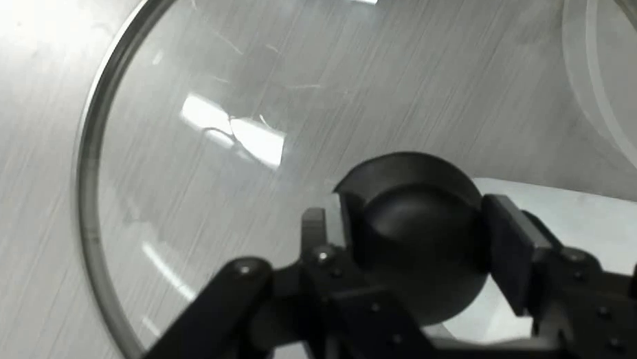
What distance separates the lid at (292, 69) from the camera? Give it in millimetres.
Looks like 335 millimetres.
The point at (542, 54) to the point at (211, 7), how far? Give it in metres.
About 0.226 metres apart.
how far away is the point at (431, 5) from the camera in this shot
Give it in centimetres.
33.2 centimetres, roughly.
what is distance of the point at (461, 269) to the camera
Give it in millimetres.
153 millimetres, roughly.
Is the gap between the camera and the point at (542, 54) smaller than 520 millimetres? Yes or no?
yes
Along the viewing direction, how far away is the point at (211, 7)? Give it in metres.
It's 0.324 metres away.
